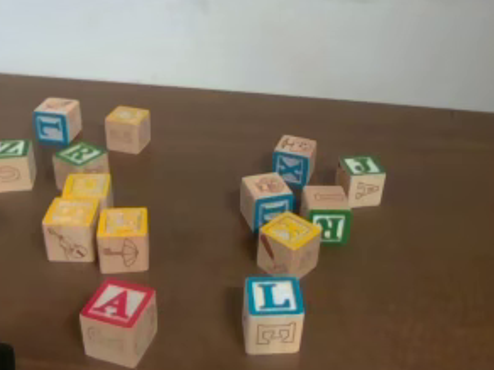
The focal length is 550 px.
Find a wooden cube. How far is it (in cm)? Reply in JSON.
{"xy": [120, 310], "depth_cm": 28.5}
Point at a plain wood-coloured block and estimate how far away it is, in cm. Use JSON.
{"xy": [127, 124], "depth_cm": 47.9}
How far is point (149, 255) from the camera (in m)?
0.372
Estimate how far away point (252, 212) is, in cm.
39.4
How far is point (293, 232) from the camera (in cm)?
35.4
